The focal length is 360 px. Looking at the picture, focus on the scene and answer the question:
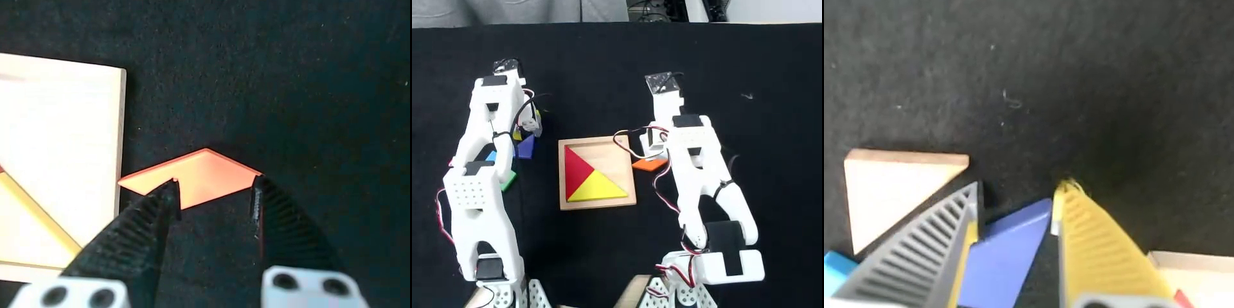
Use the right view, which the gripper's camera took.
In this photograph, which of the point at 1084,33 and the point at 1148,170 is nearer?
the point at 1084,33

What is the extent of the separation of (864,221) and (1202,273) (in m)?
0.107

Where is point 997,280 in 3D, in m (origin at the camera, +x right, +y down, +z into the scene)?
(-0.011, 0.042, 0.124)

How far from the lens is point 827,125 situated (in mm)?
96

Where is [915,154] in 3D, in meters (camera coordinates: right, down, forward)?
(-0.032, 0.000, 0.101)

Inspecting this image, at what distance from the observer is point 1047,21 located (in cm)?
9.0

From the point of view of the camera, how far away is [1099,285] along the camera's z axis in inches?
3.35

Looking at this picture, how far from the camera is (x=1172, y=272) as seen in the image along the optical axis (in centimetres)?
12.3

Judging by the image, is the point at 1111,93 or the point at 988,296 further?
the point at 988,296

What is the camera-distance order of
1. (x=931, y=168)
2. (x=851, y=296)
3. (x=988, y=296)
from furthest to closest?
(x=988, y=296) > (x=931, y=168) > (x=851, y=296)

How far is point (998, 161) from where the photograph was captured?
106mm

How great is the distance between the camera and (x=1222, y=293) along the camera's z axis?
130 millimetres

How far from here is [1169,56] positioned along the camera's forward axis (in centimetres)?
9.4

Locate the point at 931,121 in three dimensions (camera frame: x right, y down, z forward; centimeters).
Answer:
(-2.7, -0.9, 9.8)

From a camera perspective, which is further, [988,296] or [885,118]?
[988,296]

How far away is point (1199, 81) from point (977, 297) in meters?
0.097

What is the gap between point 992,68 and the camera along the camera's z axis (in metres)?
0.093

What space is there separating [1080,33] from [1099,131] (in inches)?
1.11

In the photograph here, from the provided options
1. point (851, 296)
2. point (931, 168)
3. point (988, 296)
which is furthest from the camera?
point (988, 296)

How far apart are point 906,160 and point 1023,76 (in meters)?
0.039

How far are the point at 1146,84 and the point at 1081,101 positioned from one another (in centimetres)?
1.7

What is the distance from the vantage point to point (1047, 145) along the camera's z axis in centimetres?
10.5
